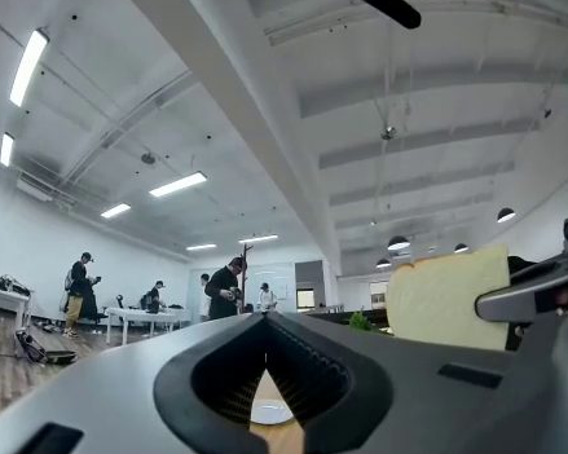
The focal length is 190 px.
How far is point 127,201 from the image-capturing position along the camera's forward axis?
4.688 m

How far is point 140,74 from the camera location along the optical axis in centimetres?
169.2

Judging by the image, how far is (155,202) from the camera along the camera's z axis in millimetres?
4933

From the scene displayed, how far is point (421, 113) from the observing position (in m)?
2.855

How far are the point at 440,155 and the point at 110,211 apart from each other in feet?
25.933

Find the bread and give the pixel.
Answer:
(449,299)

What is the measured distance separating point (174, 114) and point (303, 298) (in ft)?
19.400

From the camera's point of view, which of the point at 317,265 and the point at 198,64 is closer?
the point at 198,64

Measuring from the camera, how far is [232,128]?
2997 millimetres

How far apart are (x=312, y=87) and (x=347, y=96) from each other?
0.543 metres

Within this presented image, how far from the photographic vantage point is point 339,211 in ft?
18.995

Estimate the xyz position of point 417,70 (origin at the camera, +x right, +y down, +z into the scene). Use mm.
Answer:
(1999, -2240, 2100)

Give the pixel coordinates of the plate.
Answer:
[268, 413]

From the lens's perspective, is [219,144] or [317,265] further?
[317,265]

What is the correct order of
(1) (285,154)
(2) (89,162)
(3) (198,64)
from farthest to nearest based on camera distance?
(2) (89,162)
(1) (285,154)
(3) (198,64)

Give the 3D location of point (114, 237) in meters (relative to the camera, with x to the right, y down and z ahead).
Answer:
(-5.362, 0.374, 4.923)

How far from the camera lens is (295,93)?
99.27 inches

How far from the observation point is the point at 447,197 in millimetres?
5348

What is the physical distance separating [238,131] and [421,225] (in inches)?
301.28
